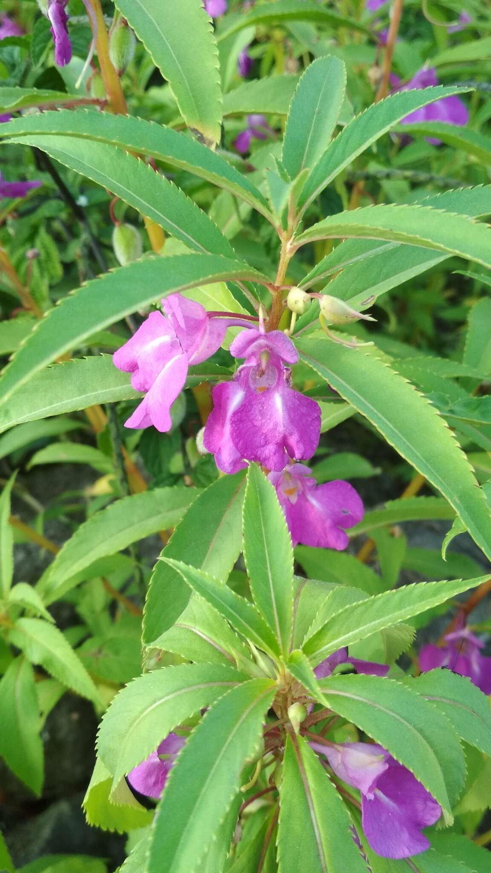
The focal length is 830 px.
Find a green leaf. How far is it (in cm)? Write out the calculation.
Pixel: (269, 556)
Opposite edges: (253, 463), (285, 654)
Size in the image = sqrt((285 - 253)^2 + (654 - 463)^2) = 194 px
Real size ≈ 5.0 cm
Distance from the camera = focal length * real size / size in the image = 830 * 5.0 / 194 = 21.4 cm
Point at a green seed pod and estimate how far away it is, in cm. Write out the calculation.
Pixel: (340, 311)
Opposite edges: (319, 304), (375, 320)
Size in the image = sqrt((375 - 319)^2 + (320 - 304)^2) = 58 px
Real size ≈ 1.4 cm
Distance from the camera = focal length * real size / size in the image = 830 * 1.4 / 58 = 20.0 cm
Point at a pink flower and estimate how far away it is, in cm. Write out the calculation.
Pixel: (261, 407)
Opposite edges: (258, 463), (268, 333)
Size in the image = sqrt((268 - 258)^2 + (463 - 333)^2) = 130 px
Real size ≈ 3.3 cm
Distance from the camera = focal length * real size / size in the image = 830 * 3.3 / 130 = 21.1 cm
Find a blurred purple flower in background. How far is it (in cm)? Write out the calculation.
Pixel: (383, 797)
Opposite edges: (343, 743), (426, 849)
Size in the image = sqrt((426 - 343)^2 + (849 - 743)^2) = 135 px
Real size ≈ 3.4 cm
Distance from the camera = focal length * real size / size in the image = 830 * 3.4 / 135 = 20.9 cm
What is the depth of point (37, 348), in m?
0.16
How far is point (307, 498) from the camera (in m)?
0.27
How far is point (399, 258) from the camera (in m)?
0.24
